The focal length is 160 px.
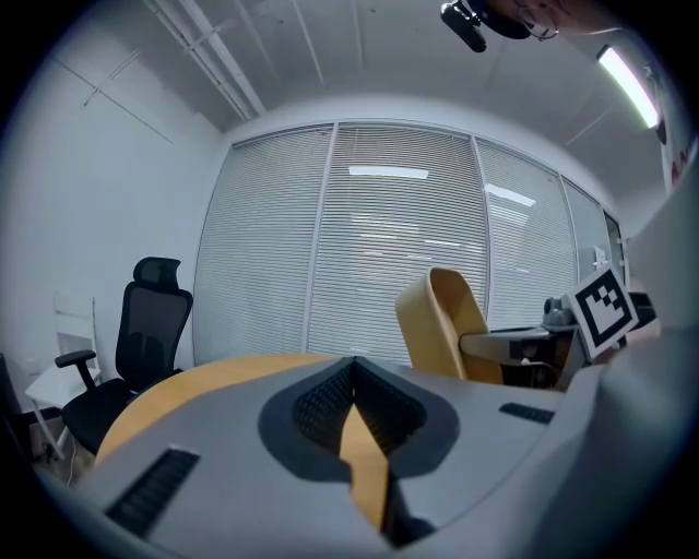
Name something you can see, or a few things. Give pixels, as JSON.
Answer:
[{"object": "container", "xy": [442, 322]}]

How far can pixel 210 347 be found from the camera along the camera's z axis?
37.64 inches

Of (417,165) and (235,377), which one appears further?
(417,165)

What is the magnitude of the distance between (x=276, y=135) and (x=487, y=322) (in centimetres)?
192.8

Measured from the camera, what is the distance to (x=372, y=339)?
0.832m

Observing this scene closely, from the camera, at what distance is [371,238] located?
2.819ft

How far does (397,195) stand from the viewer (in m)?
0.854

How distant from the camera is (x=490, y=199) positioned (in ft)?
2.563

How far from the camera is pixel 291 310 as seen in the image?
0.893m

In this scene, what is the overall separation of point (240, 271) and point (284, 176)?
0.688 metres

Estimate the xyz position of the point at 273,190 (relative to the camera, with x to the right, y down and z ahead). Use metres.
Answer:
(-0.504, -0.594, 0.948)

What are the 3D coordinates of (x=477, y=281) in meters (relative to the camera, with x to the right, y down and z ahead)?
(0.704, 0.003, 0.779)

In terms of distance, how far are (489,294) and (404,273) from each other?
0.515 metres

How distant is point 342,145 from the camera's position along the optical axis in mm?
911

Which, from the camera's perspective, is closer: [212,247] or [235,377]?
[235,377]

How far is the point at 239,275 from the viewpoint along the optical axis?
37.19 inches

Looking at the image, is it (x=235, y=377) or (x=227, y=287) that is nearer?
(x=235, y=377)

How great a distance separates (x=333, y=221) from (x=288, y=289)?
46.3 cm
